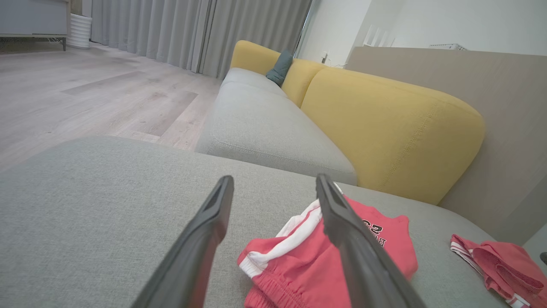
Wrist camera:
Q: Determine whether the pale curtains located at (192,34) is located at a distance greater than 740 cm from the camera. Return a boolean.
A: False
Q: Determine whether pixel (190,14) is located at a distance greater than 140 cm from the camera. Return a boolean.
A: True
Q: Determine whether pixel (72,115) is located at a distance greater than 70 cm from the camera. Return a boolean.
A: True
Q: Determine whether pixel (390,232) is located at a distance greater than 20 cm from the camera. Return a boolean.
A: True
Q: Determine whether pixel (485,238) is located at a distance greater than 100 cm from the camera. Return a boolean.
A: False
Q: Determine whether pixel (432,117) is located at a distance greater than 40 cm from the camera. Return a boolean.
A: True
